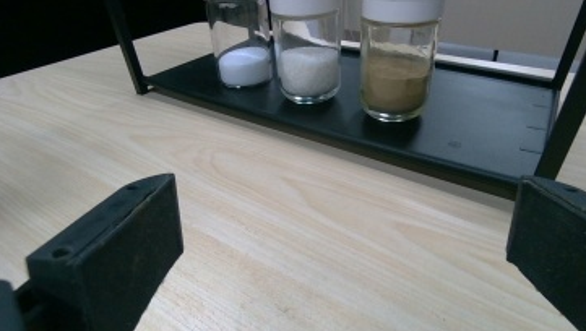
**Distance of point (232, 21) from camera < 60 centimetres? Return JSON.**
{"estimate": true}

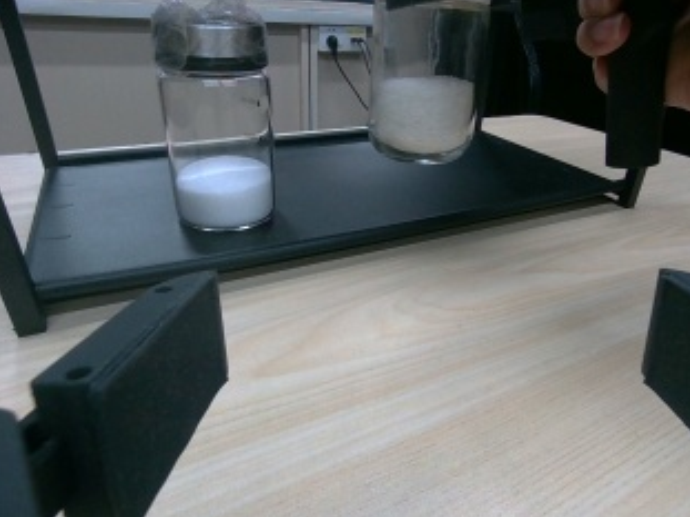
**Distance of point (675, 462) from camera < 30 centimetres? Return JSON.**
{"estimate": true}

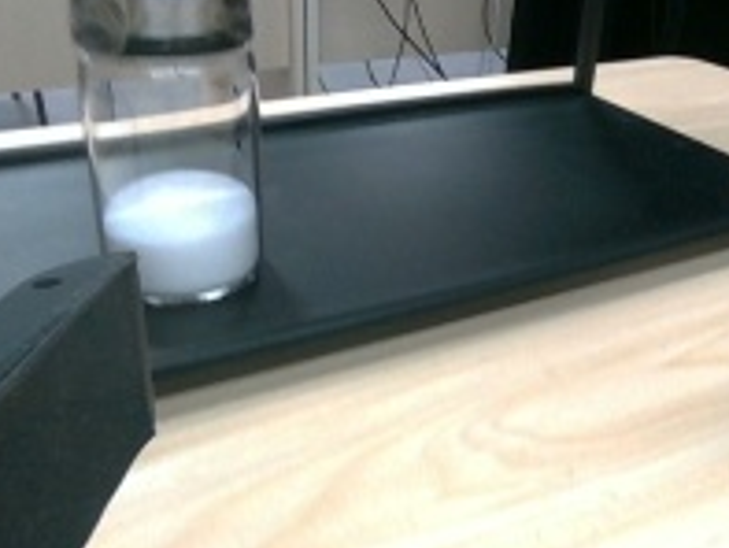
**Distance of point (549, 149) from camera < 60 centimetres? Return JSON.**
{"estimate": true}

